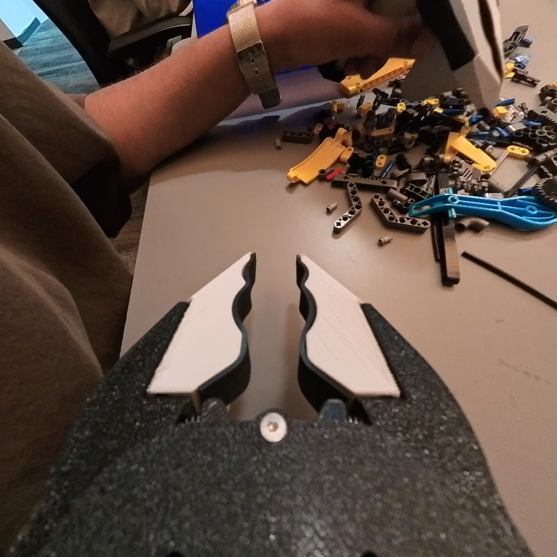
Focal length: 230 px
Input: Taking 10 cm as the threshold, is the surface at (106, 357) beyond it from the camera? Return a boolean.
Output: True
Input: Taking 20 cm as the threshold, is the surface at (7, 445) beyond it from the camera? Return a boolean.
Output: False
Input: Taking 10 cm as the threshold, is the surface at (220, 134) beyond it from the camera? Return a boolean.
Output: True
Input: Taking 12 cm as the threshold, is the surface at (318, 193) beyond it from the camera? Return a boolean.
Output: True
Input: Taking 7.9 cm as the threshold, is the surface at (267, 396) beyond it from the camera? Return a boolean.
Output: True
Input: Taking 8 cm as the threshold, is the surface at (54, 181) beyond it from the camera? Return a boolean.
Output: True
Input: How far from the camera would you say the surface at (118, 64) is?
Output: The depth is 68.4 cm.
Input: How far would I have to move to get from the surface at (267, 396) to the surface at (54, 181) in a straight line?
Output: ~21.1 cm
